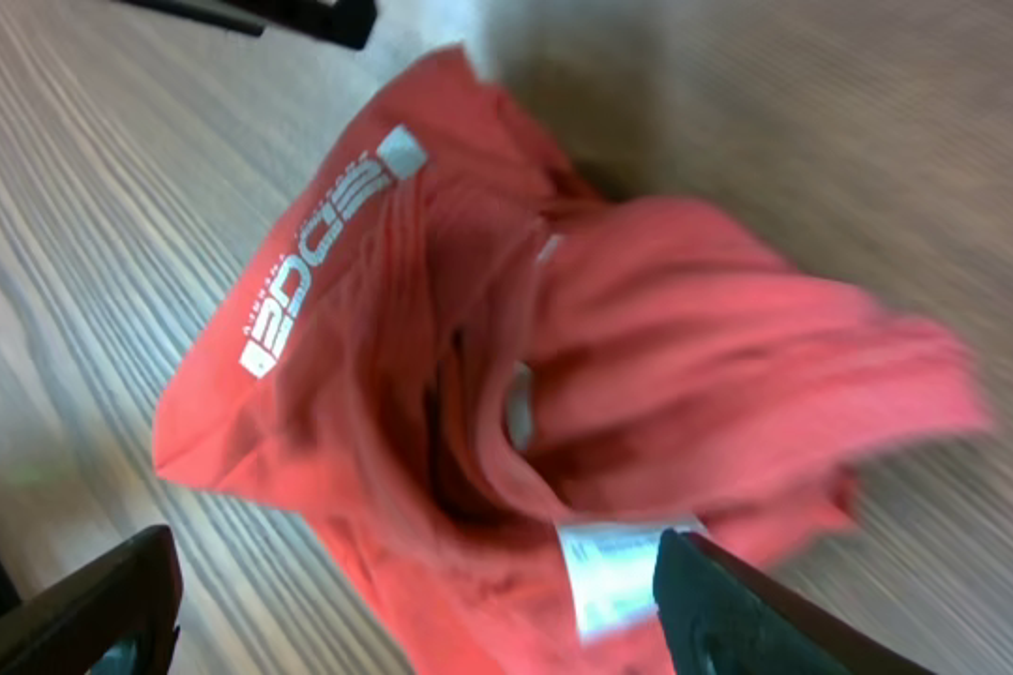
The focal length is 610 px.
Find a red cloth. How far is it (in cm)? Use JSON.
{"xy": [730, 375], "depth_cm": 14.7}
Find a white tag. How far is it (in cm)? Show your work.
Position in the image: (610, 550)
Edge pixels: (629, 526), (648, 617)
Size in the image = √((648 − 629)² + (617 − 526)²) = 93 px
True size ≈ 2.2 cm
Distance = focal length × true size / size in the image = 610 × 2.2 / 93 = 14.4 cm
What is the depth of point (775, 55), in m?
0.202
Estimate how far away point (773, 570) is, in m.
0.194
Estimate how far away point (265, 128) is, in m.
0.282
